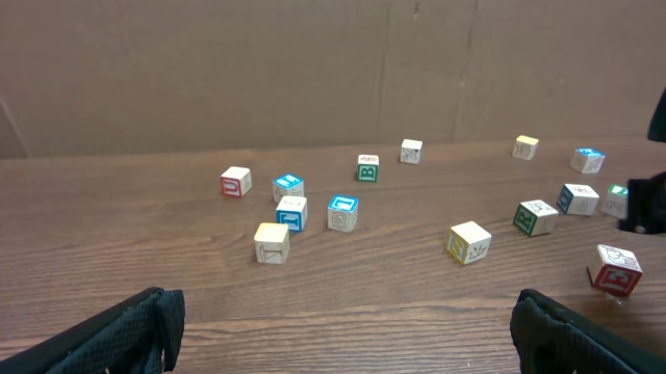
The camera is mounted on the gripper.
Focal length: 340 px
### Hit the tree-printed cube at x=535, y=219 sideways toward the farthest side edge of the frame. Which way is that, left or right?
Left

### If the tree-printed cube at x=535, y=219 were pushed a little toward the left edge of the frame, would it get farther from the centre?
No

